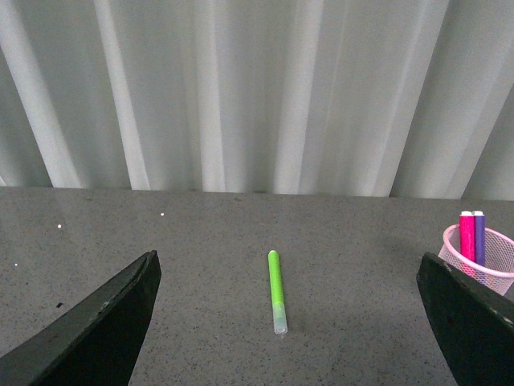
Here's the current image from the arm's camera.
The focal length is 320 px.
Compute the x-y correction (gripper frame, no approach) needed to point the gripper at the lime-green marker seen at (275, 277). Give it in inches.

Right: 0.7 inches / down: 9.8 inches.

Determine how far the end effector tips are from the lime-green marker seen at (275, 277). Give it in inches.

About 14.0 inches.

